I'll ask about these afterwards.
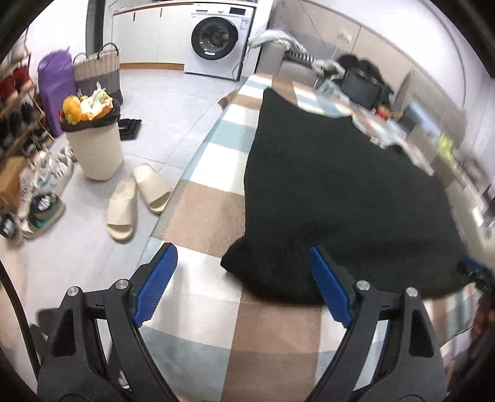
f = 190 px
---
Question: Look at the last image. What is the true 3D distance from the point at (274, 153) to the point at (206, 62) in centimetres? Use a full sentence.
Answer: Between the point at (274, 153) and the point at (206, 62), the distance is 238.4 cm.

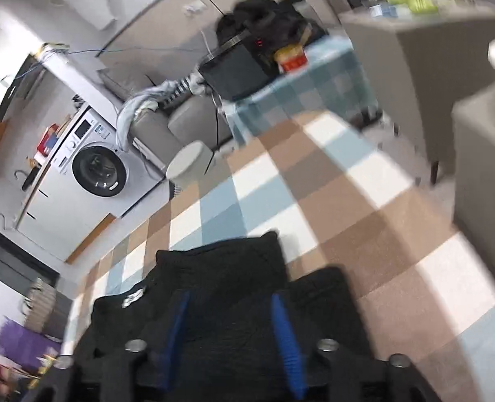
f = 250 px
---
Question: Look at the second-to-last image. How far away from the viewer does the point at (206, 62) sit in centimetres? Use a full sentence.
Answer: The estimated depth of the point at (206, 62) from the camera is 190.8 cm.

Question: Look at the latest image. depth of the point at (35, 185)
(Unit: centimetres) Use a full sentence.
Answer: The distance from the camera to the point at (35, 185) comes out to 197.1 cm.

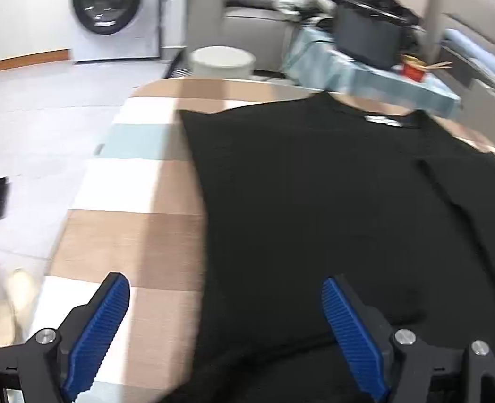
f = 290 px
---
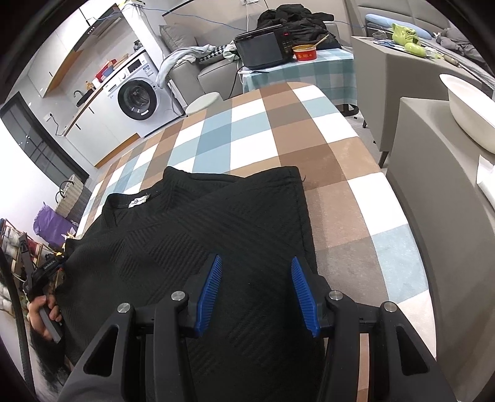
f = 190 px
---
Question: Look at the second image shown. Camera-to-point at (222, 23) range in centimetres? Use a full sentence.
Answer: Measured from the camera, the point at (222, 23) is 166.1 cm away.

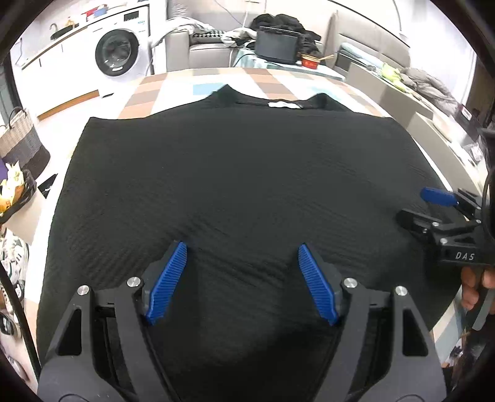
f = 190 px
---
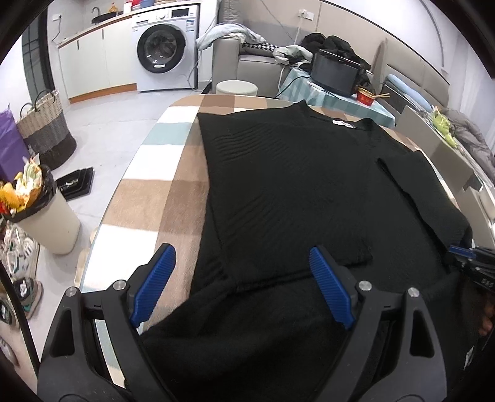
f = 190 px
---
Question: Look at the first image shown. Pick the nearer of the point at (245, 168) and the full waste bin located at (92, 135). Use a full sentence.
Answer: Between the point at (245, 168) and the full waste bin located at (92, 135), the one closer to the camera is the point at (245, 168).

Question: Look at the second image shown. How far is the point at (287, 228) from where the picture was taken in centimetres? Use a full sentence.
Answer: Measured from the camera, the point at (287, 228) is 26.9 cm away.

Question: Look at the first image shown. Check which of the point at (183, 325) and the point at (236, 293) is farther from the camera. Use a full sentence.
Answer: Checking the point at (183, 325) against the point at (236, 293), the farther from the camera turns out to be the point at (236, 293).

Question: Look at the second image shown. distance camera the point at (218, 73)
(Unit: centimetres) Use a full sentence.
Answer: Seen from the camera, the point at (218, 73) lies at a depth of 83.7 cm.

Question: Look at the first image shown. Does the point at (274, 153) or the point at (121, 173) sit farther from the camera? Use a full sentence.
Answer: As for the point at (274, 153) and the point at (121, 173), the farther away is the point at (121, 173).

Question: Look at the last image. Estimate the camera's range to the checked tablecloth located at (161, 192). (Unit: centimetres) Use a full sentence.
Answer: The range from the camera to the checked tablecloth located at (161, 192) is 22.0 cm.

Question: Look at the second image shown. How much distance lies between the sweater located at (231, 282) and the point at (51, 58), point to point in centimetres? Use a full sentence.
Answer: In the real scene, the sweater located at (231, 282) and the point at (51, 58) are separated by 232.0 cm, point to point.

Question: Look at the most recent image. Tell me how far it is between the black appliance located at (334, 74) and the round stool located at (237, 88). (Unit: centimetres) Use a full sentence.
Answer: distance from the black appliance located at (334, 74) to the round stool located at (237, 88) is roughly 65.3 cm

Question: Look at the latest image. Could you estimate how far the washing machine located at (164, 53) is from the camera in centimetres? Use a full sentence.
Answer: From where the picture was taken, the washing machine located at (164, 53) is about 149.1 cm away.

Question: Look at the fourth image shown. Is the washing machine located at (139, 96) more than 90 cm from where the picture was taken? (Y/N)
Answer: Y

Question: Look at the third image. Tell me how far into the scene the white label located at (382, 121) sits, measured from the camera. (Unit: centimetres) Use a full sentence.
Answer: Seen from the camera, the white label located at (382, 121) lies at a depth of 44.1 cm.

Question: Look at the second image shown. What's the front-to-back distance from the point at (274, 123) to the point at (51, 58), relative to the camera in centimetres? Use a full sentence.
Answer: The point at (51, 58) is farther from the camera than the point at (274, 123) by 43.5 cm.

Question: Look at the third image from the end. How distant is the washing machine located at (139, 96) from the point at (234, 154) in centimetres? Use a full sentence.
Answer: The distance separating the point at (234, 154) and the washing machine located at (139, 96) is roughly 222.0 cm.

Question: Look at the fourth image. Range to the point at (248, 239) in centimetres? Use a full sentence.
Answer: The image puts the point at (248, 239) at a depth of 17.3 cm.

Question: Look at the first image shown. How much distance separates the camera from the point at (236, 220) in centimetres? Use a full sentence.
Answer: Looking through the camera, the point at (236, 220) is about 16.0 cm away.

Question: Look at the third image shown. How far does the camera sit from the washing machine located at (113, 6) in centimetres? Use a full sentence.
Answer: The washing machine located at (113, 6) sits 156.8 cm from the camera.

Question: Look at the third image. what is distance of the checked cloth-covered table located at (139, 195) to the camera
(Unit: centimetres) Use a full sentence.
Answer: The distance from the camera to the checked cloth-covered table located at (139, 195) is 27.0 cm.

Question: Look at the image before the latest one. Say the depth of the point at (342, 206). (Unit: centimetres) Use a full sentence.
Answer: Along the camera's viewing axis, the point at (342, 206) is 15.6 cm out.

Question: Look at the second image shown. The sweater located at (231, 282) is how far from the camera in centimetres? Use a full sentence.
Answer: By my estimate, the sweater located at (231, 282) is 25.1 cm from the camera.

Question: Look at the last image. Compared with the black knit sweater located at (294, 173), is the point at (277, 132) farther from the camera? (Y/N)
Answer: Y

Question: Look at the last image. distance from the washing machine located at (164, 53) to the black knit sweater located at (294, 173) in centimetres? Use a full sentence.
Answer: The washing machine located at (164, 53) and the black knit sweater located at (294, 173) sit about 214.3 cm from each other.

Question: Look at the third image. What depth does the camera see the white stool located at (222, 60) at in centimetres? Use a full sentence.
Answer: Measured from the camera, the white stool located at (222, 60) is 123.9 cm away.

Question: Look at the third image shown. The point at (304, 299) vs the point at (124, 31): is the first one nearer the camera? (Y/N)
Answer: Y

